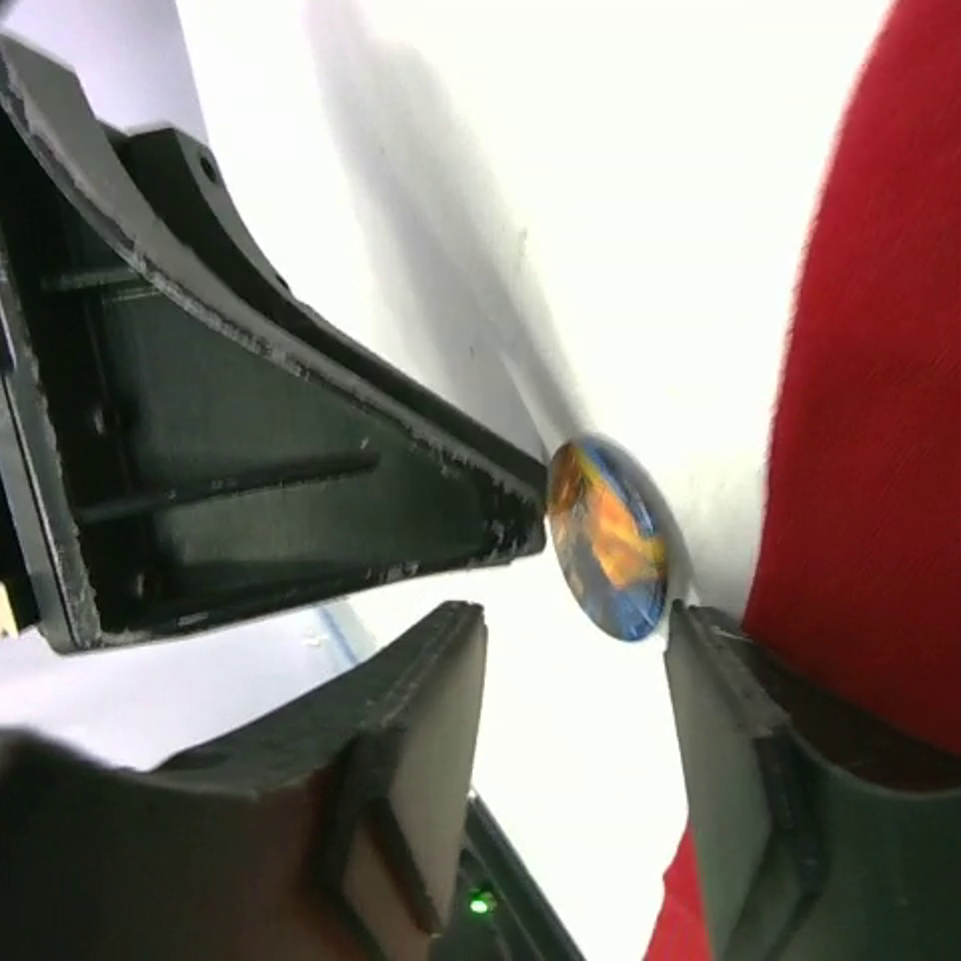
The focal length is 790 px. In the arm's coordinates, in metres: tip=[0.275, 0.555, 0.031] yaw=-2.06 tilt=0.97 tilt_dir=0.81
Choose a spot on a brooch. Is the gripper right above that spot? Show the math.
Brooch: pixel (611, 537)
Spot straight below the gripper: (616, 551)
Error right in the picture ≈ -0.002 m
Error up in the picture ≈ 0.004 m
Picture right, in the arm's axes = (cos(yaw), sin(yaw)) = (cos(-2.06), sin(-2.06)) = (-0.470, -0.883)
Picture up, in the arm's axes = (-sin(yaw), cos(yaw)) = (0.883, -0.470)
Move = error right × picture right + error up × picture up = -0.002 × (-0.470, -0.883) + 0.004 × (0.883, -0.470) = (0.004, 0.000) m
Target = tip + move = (0.275, 0.555) + (0.004, 0.000) = (0.279, 0.555) m
Distance to move = √(0.004² + 0.000²) = 0.004 m
Lined up (within 0.02 m)? 0.004 < 0.02, so yes
